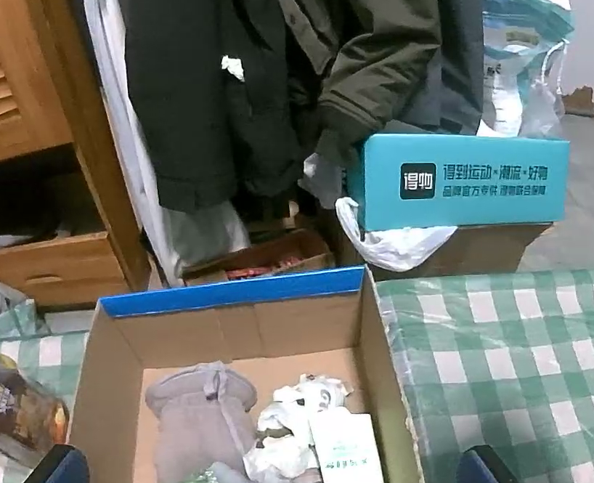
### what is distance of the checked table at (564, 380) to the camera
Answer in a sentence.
Looking through the camera, the checked table at (564, 380) is about 0.390 metres away.

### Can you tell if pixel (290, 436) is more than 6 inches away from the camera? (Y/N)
Y

